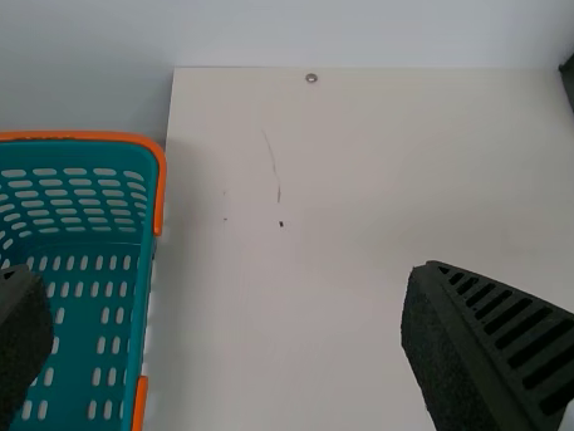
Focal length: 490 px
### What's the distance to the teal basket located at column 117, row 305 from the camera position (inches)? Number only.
20.9

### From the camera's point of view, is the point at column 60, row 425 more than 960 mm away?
No

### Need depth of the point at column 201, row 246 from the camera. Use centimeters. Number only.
48.6

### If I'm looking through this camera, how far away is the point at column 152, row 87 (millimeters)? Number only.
641

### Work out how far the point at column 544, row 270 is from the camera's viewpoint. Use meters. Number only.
0.494

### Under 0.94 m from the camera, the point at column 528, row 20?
Yes

